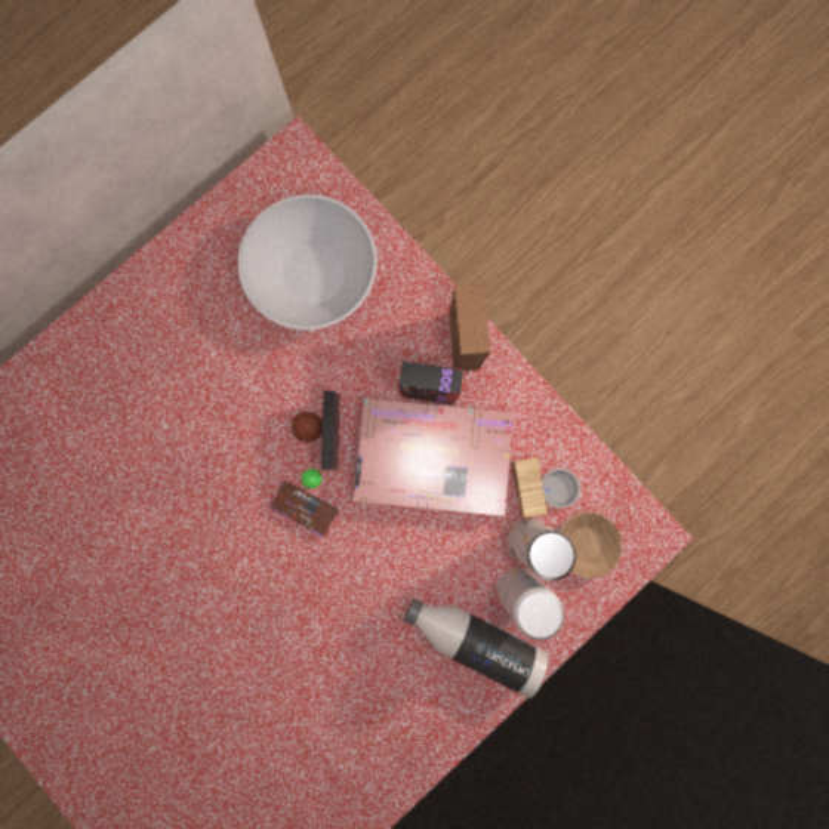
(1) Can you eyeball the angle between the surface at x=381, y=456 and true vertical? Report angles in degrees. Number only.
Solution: 90
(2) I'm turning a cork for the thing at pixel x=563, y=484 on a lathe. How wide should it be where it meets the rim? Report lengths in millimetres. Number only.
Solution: 44
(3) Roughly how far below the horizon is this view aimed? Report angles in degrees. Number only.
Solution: 85
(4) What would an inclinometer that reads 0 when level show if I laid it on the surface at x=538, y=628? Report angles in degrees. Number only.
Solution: 1
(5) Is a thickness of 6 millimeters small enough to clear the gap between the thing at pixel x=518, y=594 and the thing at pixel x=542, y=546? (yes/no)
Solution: Yes.
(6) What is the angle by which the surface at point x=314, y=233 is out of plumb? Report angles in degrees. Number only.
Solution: 50
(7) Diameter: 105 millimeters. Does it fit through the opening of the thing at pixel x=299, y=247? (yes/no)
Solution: Yes.
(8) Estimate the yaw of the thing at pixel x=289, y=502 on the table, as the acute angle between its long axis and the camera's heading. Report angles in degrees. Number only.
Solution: 61
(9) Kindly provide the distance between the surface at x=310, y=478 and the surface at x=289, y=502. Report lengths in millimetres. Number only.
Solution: 44
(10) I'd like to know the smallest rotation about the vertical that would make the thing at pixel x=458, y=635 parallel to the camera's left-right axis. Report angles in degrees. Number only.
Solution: 26
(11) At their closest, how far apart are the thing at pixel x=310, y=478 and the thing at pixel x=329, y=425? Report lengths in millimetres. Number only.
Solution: 8
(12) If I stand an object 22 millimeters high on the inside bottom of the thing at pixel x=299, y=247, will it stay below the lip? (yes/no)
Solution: Yes.
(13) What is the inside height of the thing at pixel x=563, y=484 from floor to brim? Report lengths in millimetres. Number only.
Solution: 10
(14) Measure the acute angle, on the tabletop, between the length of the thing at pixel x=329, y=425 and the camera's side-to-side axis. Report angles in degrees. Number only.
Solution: 89
